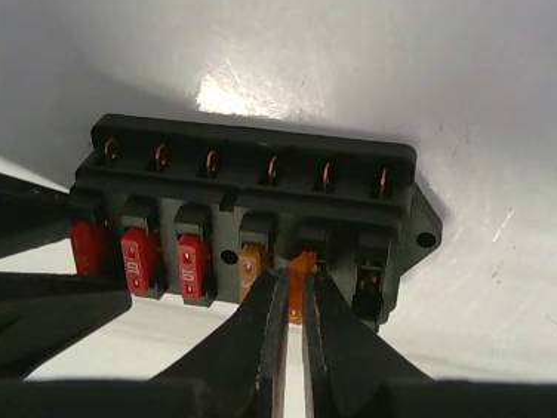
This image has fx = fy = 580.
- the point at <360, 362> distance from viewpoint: 0.084 metres
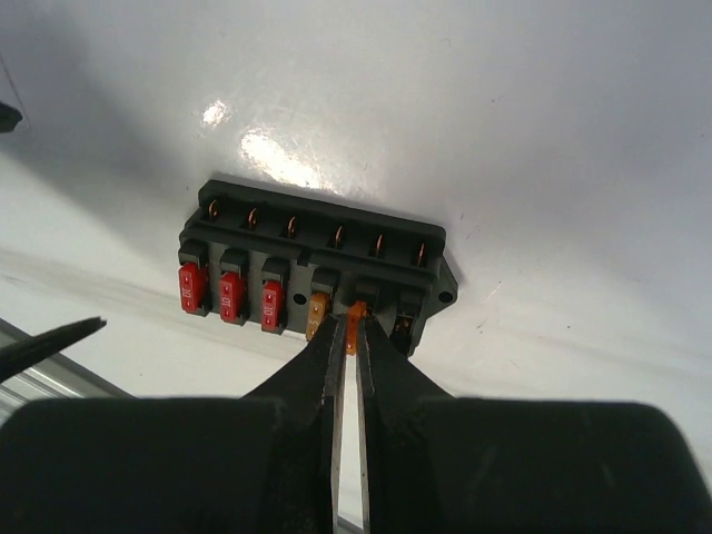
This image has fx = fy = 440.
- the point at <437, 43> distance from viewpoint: 0.124 metres
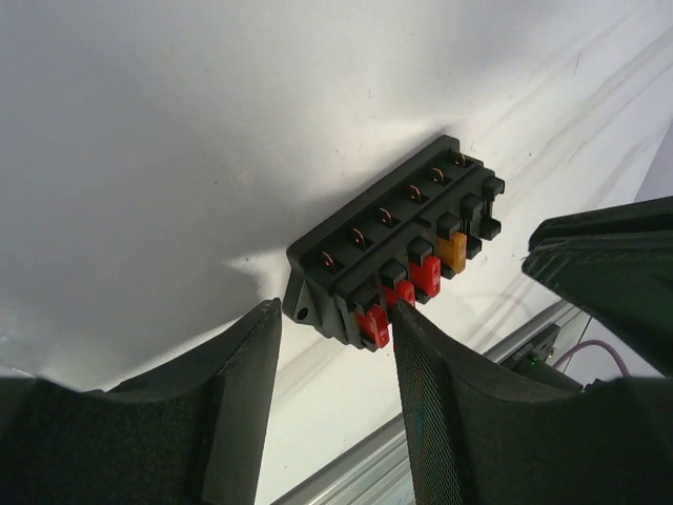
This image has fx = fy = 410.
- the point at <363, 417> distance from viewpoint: 0.260 metres
